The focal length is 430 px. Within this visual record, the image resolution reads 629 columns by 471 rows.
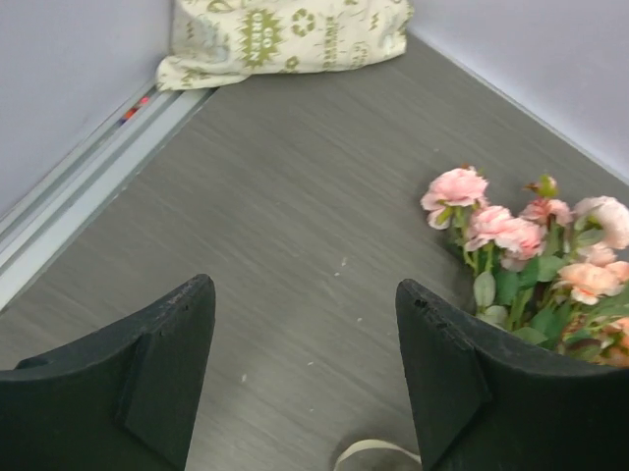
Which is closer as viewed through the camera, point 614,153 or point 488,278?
point 488,278

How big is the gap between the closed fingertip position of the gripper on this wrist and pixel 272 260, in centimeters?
31.9

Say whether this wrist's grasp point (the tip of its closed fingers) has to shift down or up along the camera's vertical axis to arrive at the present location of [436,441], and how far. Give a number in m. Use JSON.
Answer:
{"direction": "down", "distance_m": 0.030}

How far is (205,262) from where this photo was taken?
0.45 metres

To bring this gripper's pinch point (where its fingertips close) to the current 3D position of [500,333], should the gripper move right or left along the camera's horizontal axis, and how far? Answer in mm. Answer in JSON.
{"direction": "right", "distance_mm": 45}

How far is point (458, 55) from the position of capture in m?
0.64

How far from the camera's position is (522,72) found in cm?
61.5

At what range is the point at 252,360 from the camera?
425mm

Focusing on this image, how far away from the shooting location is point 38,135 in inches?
16.88

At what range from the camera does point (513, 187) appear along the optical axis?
583mm

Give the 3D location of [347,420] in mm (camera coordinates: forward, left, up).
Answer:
(429, -33, -188)

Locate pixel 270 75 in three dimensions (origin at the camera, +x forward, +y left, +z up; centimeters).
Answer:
(54.4, 5.6, 20.6)

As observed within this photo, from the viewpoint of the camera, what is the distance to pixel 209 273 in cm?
44.4

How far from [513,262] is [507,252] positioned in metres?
0.02

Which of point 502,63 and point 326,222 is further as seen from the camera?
point 502,63

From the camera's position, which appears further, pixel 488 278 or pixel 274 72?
pixel 274 72

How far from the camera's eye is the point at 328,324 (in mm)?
457

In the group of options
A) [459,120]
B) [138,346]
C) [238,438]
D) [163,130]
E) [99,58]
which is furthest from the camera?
[459,120]

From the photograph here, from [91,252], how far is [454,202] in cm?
38.9

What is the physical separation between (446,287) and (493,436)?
45.6 centimetres

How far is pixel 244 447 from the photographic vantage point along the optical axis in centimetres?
39.7

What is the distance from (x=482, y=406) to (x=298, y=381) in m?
0.38

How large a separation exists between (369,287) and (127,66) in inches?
14.97

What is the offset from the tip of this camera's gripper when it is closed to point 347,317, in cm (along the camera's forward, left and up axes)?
(31.5, -4.0, -7.1)

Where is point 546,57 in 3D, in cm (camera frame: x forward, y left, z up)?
(58.2, -31.9, 24.5)

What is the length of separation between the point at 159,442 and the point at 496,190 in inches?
22.29

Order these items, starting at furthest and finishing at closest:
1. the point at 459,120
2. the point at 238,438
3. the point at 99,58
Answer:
the point at 459,120 > the point at 99,58 > the point at 238,438
